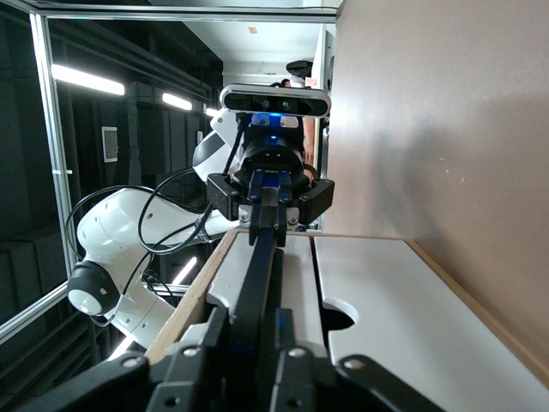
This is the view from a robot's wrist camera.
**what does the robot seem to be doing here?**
it's hard to tell the exact task, but the gripper seems to be working near some white panels with wood-coloured edges.

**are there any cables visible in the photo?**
yes, there are black cables looping around the white robot arm.

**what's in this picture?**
a robot's camera view shows black gripper parts in the foreground, a white robot arm with a silver camera mounted on it, white panels with wood-coloured edges, and a plain brownish surface on the right.

**From where this photo was taken, how far away is the bar at (262, 267), in centimetres?**
18.8cm

